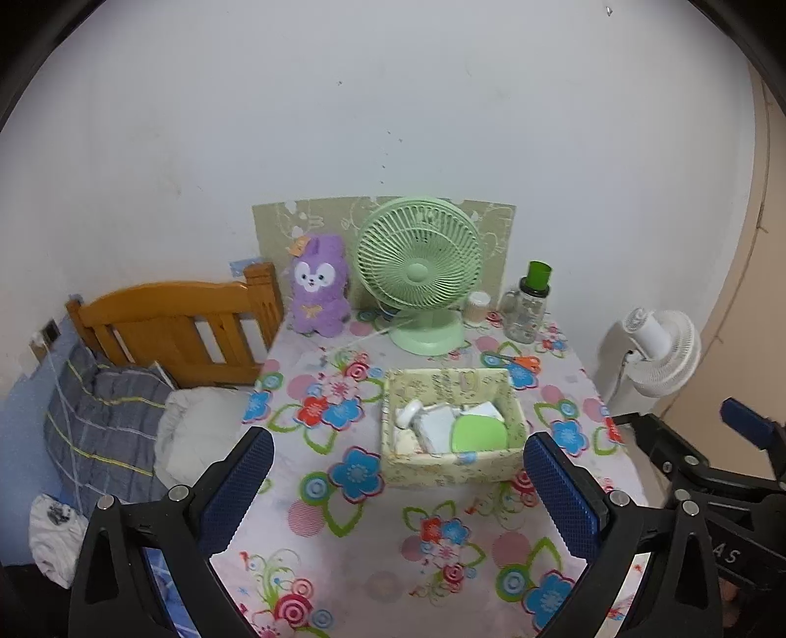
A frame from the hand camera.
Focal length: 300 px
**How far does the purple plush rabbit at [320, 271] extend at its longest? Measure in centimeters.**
22.9 centimeters

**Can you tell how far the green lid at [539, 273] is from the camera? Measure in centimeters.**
56.5 centimeters

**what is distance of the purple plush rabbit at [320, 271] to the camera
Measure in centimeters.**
61.9 centimeters

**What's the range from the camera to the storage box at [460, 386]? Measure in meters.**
0.481 meters

